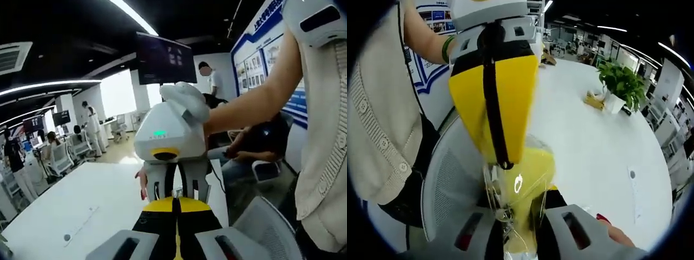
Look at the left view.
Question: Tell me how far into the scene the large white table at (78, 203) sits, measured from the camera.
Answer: around 0.50 m

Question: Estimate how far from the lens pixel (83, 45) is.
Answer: around 2.20 m

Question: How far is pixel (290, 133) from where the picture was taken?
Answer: around 0.72 m

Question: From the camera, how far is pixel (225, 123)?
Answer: around 0.24 m

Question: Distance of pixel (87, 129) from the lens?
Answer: around 3.04 m

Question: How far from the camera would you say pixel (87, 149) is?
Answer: around 2.81 m

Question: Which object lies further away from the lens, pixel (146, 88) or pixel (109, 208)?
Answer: pixel (146, 88)

